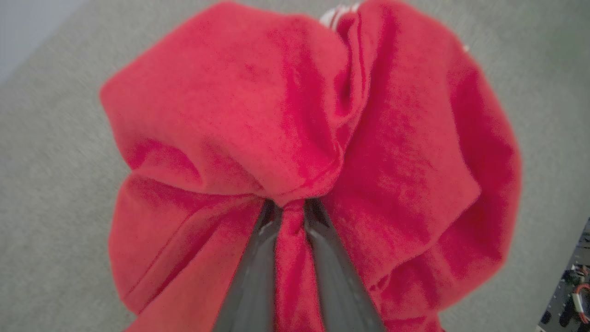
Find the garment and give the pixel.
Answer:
(295,120)

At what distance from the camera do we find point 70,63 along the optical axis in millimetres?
166

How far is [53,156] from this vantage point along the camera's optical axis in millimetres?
147

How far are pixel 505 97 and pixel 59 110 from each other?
13.28 inches

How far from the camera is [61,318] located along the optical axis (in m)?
0.126

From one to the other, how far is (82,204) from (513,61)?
0.337 m

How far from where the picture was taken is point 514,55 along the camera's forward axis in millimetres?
179

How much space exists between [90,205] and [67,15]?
0.173m

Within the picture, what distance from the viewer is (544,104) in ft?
0.579

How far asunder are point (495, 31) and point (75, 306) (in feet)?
1.185

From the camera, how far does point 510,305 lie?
0.153 meters

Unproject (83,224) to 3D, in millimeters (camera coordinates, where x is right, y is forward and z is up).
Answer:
(-132, 137, -40)

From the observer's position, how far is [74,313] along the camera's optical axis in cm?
12.6

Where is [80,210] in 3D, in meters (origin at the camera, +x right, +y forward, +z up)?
(-0.136, 0.138, -0.032)

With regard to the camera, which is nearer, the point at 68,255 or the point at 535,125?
the point at 68,255

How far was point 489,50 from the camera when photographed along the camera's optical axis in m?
0.176

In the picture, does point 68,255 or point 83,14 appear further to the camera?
point 83,14
